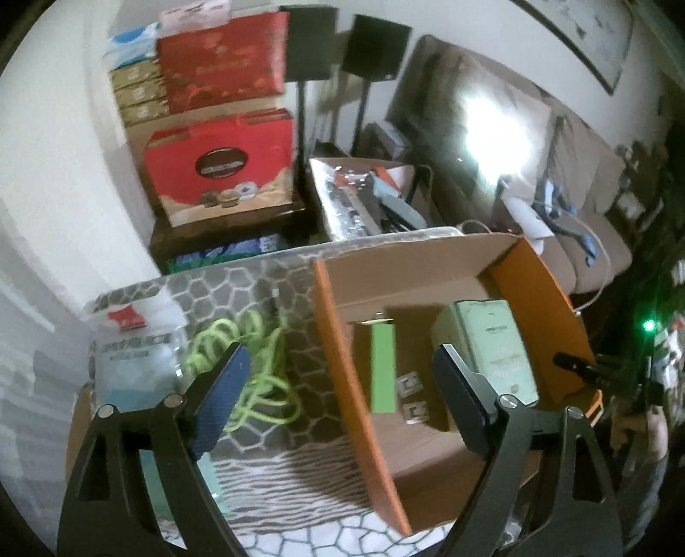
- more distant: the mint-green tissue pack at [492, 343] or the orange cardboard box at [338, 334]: The mint-green tissue pack.
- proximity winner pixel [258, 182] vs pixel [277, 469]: Pixel [277, 469].
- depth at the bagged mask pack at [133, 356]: 21.5 cm.
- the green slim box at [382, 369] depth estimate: 25.0 cm.
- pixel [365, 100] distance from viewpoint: 79.5 cm.
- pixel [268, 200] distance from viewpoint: 63.8 cm.
